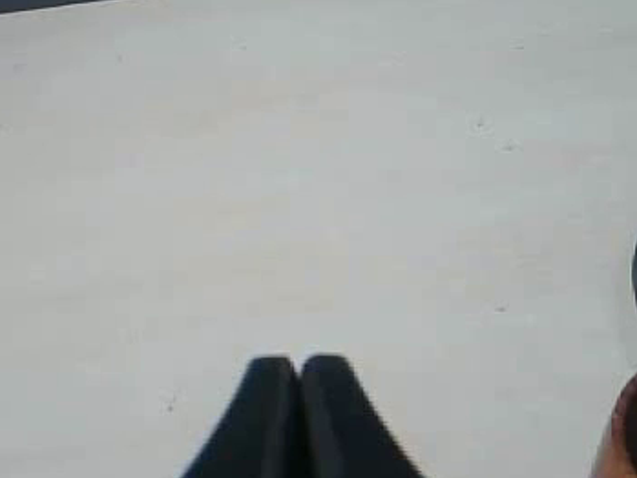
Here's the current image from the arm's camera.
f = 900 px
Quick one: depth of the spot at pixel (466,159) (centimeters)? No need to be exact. About 46 centimeters.
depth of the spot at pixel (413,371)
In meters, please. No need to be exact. Maybe 0.35 meters.
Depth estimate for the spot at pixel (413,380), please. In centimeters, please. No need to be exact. I'd estimate 35 centimeters.
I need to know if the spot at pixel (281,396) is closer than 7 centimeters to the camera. No.
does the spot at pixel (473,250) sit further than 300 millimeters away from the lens Yes.
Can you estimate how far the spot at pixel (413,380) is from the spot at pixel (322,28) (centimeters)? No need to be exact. Just about 32 centimeters.
